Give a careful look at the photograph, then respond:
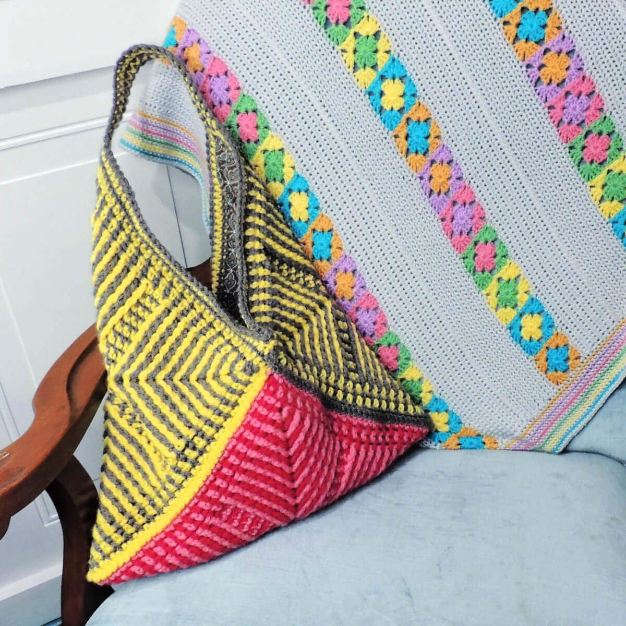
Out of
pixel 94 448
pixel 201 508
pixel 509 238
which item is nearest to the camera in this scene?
pixel 201 508

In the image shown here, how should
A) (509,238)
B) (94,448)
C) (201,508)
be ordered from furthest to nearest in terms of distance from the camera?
(94,448) → (509,238) → (201,508)

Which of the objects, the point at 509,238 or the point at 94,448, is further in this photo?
the point at 94,448

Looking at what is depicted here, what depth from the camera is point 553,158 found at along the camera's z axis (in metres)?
0.76

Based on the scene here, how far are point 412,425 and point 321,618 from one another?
0.29 m

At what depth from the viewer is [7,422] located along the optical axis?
3.29ft

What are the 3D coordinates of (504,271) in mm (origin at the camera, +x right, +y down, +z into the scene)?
(260, -57, 795)

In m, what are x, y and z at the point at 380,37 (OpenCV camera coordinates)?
(0.08, -0.34, 0.73)

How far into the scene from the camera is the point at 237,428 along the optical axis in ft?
2.09

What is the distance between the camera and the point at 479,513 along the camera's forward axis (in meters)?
0.74

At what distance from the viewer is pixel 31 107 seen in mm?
857

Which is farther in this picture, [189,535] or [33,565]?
[33,565]

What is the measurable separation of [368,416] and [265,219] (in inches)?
11.3

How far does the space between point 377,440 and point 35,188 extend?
634 mm

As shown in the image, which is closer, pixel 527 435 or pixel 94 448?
pixel 527 435

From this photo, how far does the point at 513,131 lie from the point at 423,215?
0.50 feet

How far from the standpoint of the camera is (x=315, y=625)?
2.05 ft

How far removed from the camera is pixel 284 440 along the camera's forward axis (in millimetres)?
656

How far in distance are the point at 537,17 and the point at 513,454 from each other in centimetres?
58

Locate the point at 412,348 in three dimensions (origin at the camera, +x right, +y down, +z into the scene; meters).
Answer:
(0.14, 0.05, 0.82)

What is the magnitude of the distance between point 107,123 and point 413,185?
15.5 inches

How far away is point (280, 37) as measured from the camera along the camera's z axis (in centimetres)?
73

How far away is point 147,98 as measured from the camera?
0.81 m
